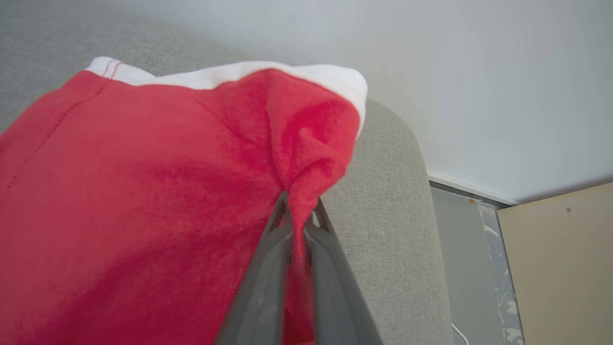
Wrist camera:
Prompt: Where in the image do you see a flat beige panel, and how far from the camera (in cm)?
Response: (560, 258), 65.3 centimeters

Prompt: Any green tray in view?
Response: No

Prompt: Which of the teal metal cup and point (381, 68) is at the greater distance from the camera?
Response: I don't see a teal metal cup.

